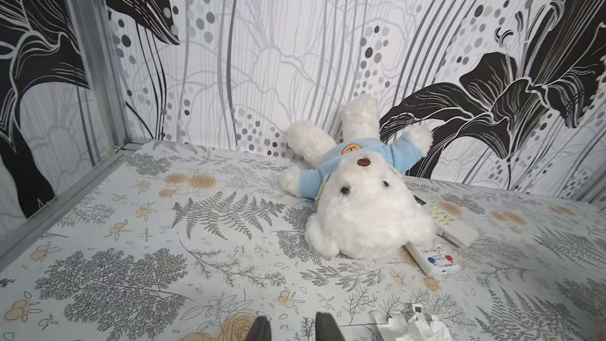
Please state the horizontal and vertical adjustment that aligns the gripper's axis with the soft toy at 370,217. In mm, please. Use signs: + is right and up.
[87, -43]

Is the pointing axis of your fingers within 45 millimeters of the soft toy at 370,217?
No.

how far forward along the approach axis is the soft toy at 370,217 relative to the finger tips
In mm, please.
148

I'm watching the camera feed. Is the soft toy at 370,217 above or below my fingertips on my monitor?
Above.

